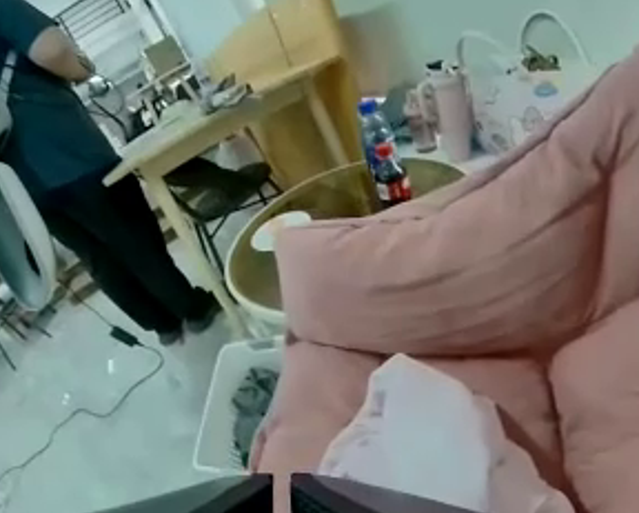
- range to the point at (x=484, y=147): 89.7 cm.
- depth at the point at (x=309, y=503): 8.4 cm.
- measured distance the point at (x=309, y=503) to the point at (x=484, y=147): 101.2 cm.
